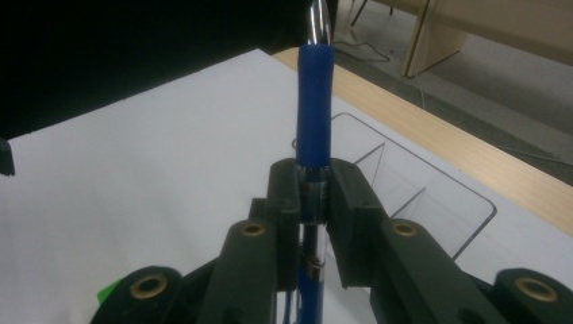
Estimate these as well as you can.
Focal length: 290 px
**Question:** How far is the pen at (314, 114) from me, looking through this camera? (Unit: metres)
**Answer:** About 0.081 m.

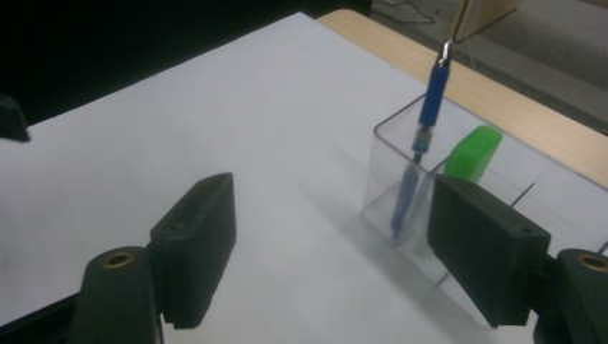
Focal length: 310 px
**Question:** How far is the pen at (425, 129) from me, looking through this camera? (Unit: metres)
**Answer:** About 0.216 m.

